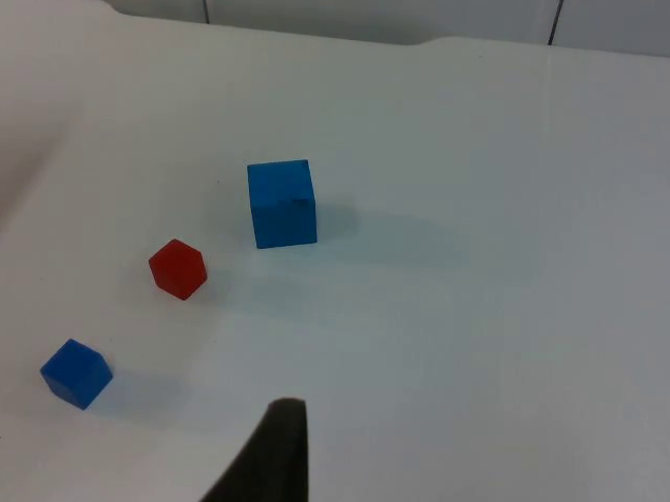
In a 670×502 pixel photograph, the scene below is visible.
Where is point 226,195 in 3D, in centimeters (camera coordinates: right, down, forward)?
(-9.5, -4.8, 56.2)

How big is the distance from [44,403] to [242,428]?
0.13 m

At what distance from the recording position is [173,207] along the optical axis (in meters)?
0.55

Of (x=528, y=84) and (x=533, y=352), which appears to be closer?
(x=533, y=352)

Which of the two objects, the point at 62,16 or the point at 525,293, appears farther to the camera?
the point at 62,16

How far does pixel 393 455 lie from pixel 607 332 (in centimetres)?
18.3

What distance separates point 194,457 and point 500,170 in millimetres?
360

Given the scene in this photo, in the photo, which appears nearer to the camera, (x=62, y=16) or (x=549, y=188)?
(x=549, y=188)

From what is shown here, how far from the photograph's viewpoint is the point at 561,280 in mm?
495

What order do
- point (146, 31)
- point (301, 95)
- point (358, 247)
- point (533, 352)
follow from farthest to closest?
point (146, 31) > point (301, 95) > point (358, 247) > point (533, 352)

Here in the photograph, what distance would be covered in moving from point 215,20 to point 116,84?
0.17 meters

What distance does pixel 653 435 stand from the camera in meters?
0.41

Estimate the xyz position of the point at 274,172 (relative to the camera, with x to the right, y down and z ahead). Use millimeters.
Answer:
(-47, -62, 507)

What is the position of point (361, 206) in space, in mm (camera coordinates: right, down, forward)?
(23, -39, 553)

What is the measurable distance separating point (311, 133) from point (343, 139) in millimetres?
32

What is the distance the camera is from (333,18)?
2.471 ft

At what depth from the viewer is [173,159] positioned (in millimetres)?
594

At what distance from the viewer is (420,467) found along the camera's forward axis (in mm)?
393

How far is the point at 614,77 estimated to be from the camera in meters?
0.68

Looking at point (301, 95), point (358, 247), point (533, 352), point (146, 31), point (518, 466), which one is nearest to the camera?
point (518, 466)

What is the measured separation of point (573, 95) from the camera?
2.161ft

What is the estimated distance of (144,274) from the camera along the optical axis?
501 mm

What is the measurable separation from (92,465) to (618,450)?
0.33 m
